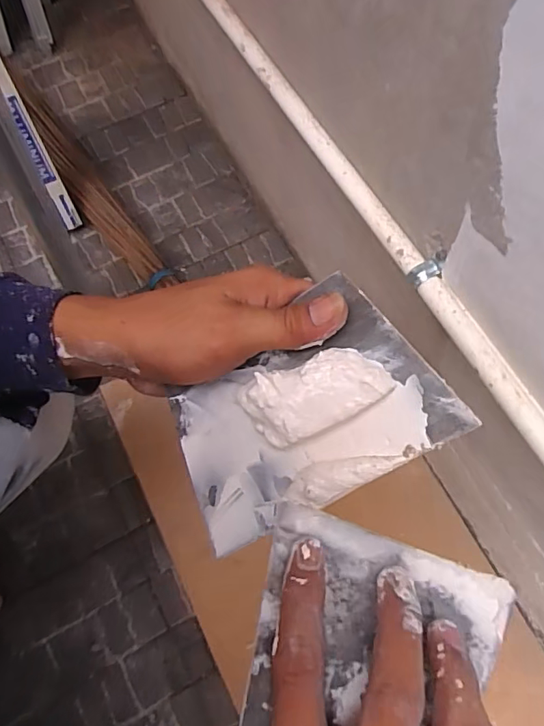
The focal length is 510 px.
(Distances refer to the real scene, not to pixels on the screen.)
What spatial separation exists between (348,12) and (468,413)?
0.310m

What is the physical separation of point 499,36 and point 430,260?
17.7cm

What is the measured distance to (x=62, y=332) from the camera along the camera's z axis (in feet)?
0.890

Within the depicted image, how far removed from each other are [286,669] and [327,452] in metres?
0.103

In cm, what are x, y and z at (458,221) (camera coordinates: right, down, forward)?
(13.6, -10.3, 37.3)

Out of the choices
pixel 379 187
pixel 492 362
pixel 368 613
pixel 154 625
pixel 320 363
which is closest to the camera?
pixel 368 613

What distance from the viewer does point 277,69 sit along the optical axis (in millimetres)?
515

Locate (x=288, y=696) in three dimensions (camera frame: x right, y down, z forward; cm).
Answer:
(0.6, 12.2, 18.7)

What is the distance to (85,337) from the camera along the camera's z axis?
10.45 inches

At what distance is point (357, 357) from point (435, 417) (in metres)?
0.048

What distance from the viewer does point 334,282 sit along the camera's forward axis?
0.860ft

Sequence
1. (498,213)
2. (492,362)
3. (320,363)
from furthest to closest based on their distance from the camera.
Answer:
(492,362)
(498,213)
(320,363)

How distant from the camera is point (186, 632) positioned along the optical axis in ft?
1.942

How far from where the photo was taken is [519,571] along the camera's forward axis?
0.550m

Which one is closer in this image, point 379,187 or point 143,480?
point 379,187

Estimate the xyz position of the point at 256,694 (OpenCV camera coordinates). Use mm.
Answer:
(-6, 129, 201)

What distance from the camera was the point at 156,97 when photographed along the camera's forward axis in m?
0.868

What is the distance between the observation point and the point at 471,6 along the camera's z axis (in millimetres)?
276

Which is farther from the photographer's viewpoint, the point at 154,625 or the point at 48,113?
the point at 48,113

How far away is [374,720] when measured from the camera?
17.6 centimetres

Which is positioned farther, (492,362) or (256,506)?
(492,362)

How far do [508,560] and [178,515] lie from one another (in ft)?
1.250

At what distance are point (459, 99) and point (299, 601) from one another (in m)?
0.298
